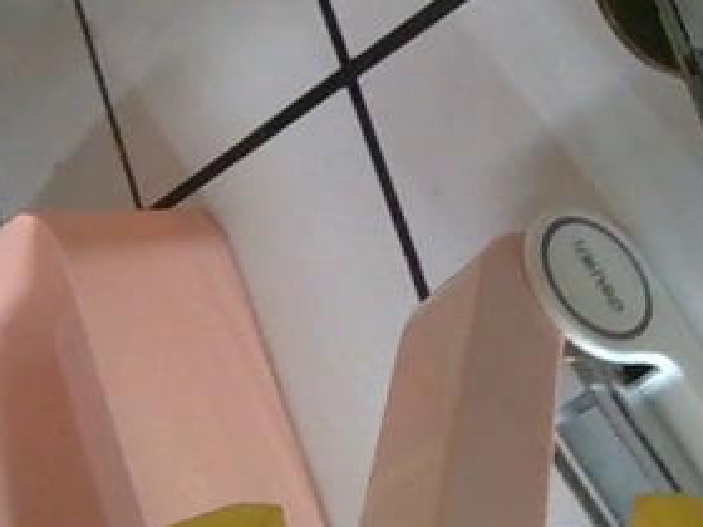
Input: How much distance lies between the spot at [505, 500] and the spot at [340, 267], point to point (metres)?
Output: around 0.104 m
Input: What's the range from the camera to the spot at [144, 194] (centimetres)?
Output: around 27.7 cm
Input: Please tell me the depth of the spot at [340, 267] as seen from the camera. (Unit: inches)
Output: around 8.6 in
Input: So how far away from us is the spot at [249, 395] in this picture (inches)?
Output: around 9.2 in
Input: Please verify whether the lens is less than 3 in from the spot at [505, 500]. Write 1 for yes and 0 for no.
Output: 0
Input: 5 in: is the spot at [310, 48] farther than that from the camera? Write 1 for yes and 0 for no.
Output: 1
